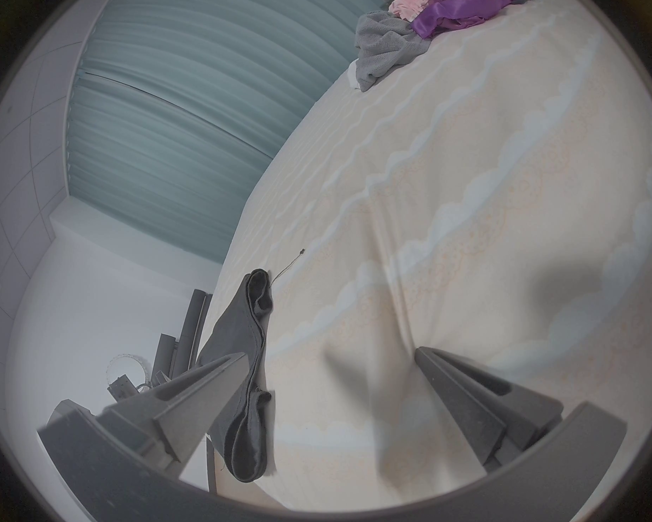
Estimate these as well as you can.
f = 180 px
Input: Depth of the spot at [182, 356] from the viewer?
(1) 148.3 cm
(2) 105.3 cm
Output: 1
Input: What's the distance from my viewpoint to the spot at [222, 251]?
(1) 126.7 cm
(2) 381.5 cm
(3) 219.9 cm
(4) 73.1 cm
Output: 3
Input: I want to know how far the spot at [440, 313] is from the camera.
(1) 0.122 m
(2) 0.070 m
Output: 2
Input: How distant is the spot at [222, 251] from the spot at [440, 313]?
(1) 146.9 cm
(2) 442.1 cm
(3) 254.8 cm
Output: 3
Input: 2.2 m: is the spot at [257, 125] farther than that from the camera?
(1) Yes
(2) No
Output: 2
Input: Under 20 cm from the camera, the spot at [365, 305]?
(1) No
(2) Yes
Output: 2
